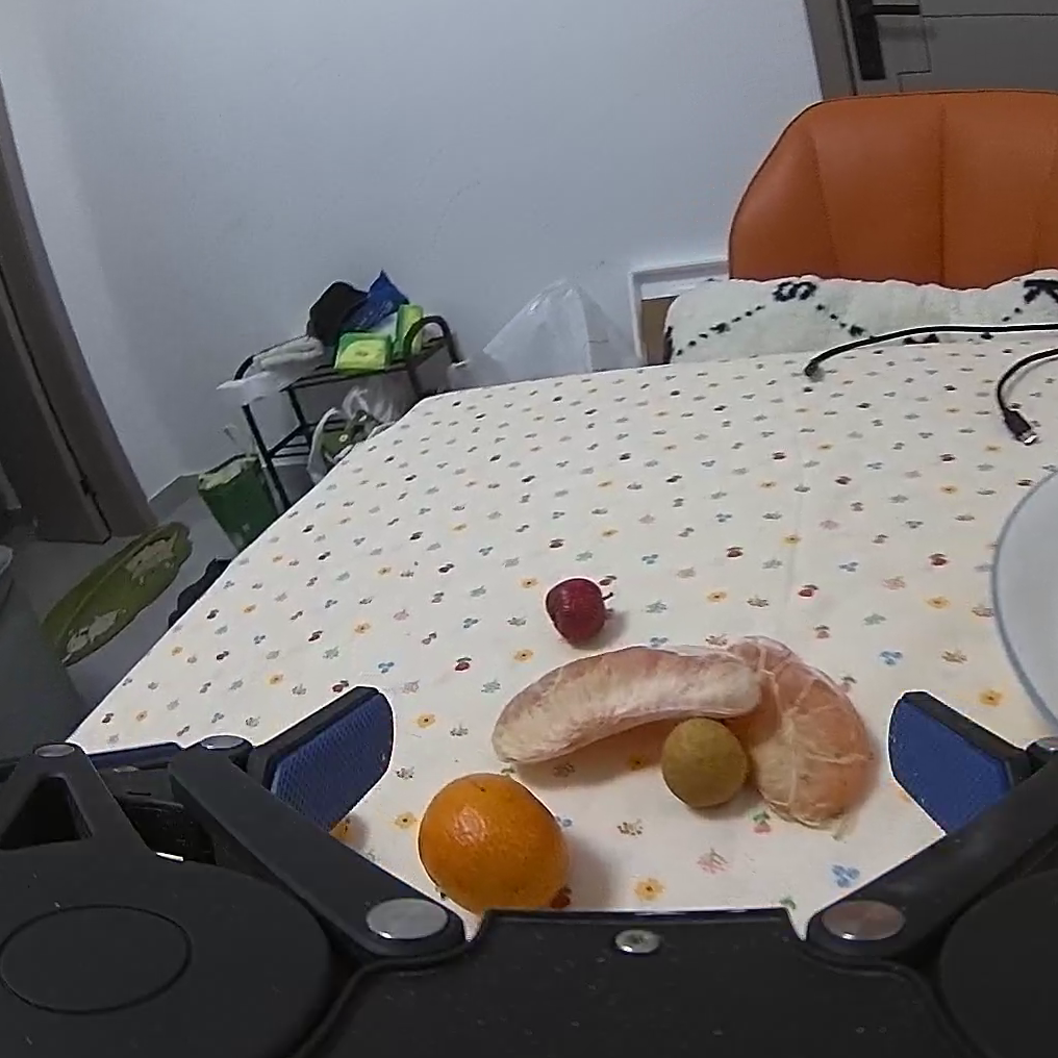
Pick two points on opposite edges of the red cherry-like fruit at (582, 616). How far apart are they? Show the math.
Physical size ~ 2.5 cm
Edge pixels: (562, 581), (594, 636)
Size in the image = sqrt((594 - 562)**2 + (636 - 581)**2) = 64 px
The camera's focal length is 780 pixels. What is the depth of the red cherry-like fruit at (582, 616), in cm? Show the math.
Depth = focal length * physical size / size in the image = 780 * 2.5 / 64 = 30.5 cm
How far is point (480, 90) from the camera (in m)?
1.575
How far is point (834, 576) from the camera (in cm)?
30.1
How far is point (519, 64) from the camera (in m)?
1.525
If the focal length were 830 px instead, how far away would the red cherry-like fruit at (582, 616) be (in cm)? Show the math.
Depth = focal length * physical size / size in the image = 830 * 2.5 / 64 = 32.4 cm
